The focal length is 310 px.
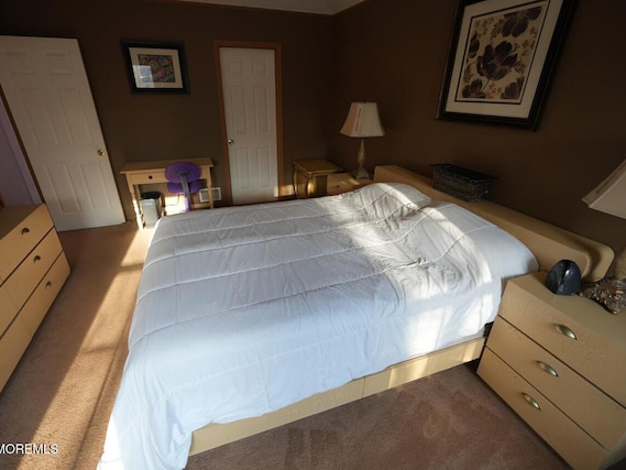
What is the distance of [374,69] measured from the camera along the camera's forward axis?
308 cm

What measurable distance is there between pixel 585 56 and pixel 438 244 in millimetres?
1101

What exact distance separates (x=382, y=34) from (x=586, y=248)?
96.6 inches

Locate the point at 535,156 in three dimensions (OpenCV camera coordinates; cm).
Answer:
(125, -44, 178)

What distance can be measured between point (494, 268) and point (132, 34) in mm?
3818

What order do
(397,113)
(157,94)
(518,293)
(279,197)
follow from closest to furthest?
(518,293) → (397,113) → (157,94) → (279,197)

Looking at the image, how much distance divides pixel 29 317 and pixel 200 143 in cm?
248

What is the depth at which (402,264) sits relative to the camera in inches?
65.5

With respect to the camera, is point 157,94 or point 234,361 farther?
point 157,94

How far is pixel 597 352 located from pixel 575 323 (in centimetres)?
12

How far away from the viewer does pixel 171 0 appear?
3.07m

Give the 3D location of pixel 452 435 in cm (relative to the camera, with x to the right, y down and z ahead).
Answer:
(67, 97, 152)

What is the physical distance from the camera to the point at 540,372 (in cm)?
145

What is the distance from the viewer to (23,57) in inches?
109

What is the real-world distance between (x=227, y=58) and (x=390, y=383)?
3.63 metres

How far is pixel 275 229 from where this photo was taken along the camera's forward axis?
204 cm

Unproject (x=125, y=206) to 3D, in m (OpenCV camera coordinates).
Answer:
(-2.23, -0.34, 3.60)

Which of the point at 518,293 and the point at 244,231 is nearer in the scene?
the point at 518,293

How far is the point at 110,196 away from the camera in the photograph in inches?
136

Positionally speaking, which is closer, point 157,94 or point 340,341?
point 340,341

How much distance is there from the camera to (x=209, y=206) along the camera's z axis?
380 cm

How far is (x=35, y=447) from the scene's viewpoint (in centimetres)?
139

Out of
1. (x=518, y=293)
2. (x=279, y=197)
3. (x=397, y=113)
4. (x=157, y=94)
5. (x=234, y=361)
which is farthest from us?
(x=279, y=197)
